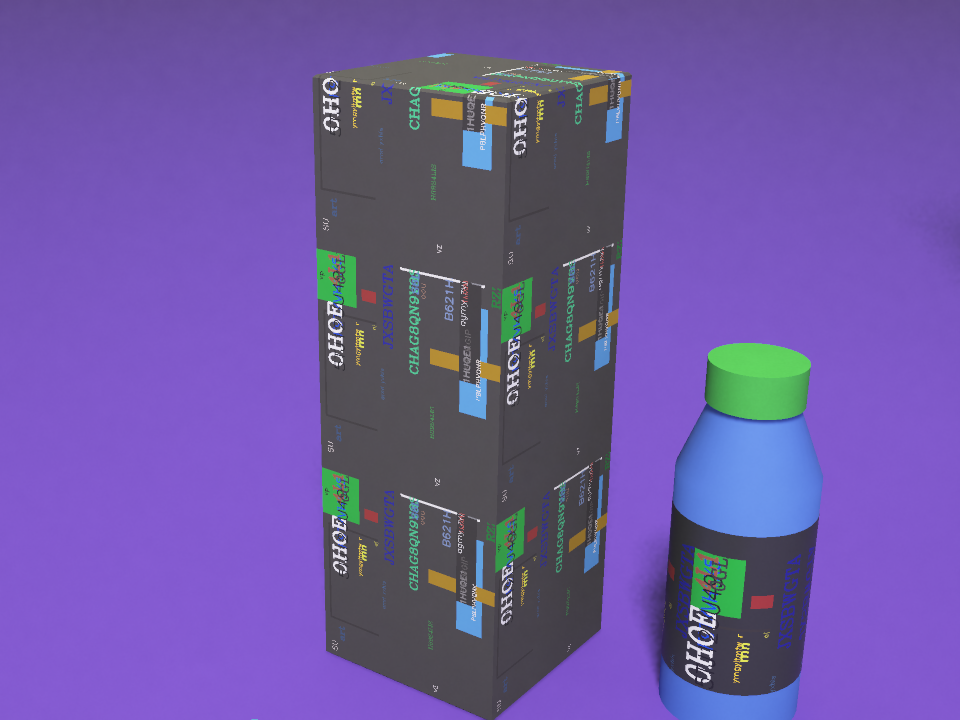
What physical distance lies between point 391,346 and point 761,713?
16.0cm

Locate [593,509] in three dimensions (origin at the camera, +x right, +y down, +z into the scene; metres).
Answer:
(0.038, 0.050, 0.450)

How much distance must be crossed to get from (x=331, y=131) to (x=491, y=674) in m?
0.171

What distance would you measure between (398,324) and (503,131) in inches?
2.80

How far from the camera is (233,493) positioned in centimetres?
57.3

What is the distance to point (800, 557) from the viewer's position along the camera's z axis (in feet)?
1.322

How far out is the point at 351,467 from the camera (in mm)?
428

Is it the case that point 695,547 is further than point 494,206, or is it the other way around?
point 695,547

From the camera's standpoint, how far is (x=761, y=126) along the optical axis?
4.645 ft

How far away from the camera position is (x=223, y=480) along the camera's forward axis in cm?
58.5

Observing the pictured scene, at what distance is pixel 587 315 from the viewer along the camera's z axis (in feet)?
1.372

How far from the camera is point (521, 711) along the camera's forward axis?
16.91 inches

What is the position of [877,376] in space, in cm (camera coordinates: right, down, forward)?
(21.1, 0.9, 72.1)

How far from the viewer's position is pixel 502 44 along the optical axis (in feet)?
6.634

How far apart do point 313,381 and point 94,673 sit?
0.273 m

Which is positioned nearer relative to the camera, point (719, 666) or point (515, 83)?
point (515, 83)

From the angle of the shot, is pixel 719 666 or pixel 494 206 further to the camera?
pixel 719 666

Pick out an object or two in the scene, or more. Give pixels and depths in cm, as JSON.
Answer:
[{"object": "box", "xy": [467, 364], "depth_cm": 38.9}]
